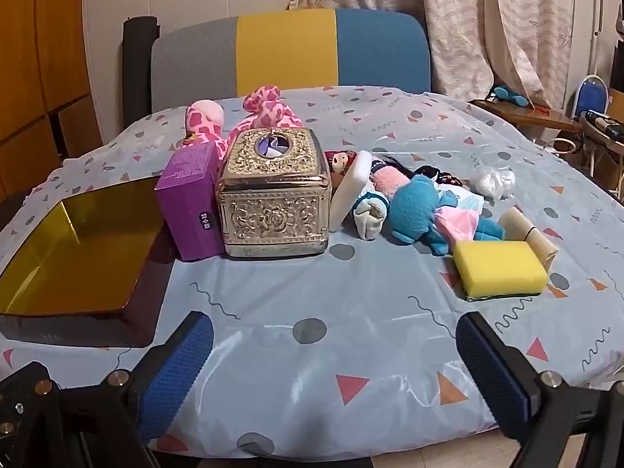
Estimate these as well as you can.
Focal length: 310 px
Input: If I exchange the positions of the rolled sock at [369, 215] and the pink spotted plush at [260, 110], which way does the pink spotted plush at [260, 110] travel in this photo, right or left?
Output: right
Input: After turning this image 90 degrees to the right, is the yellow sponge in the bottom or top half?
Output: bottom
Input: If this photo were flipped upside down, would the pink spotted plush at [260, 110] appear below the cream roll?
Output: yes
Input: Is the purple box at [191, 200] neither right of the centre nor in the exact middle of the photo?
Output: yes
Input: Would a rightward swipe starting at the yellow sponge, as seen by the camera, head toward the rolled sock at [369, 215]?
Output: no
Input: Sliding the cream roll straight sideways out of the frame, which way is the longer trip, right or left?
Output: left
